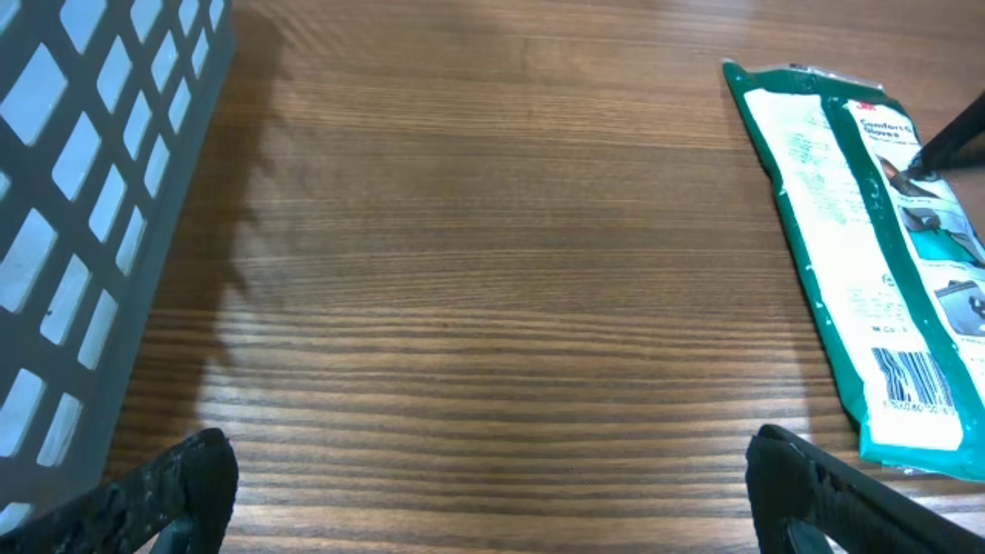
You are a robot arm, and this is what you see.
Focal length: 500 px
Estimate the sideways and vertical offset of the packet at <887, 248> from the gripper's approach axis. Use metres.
right 0.229, then down 0.039
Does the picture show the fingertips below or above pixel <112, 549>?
above
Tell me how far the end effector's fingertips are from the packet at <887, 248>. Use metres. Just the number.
0.305
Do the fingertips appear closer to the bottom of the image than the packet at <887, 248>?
yes
